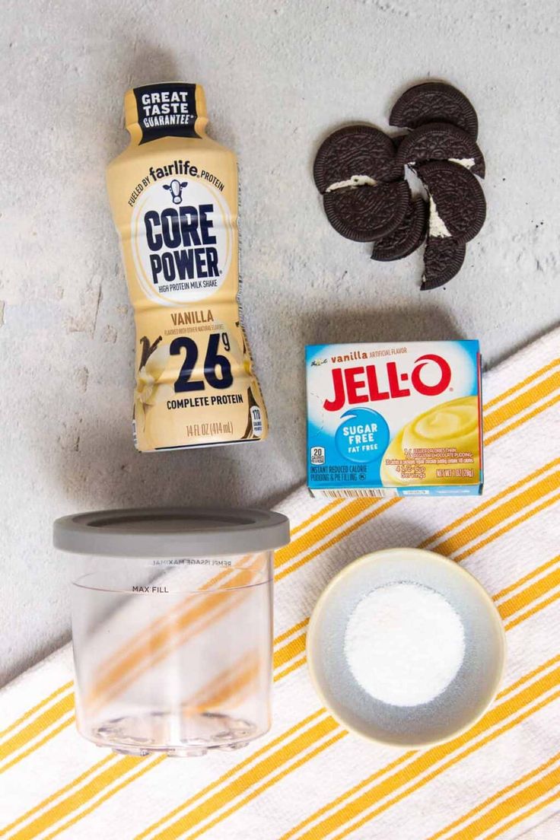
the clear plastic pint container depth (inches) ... 23
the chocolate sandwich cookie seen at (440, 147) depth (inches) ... 25
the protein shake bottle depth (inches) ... 23
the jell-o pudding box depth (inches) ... 24
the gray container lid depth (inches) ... 22
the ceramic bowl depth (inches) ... 25
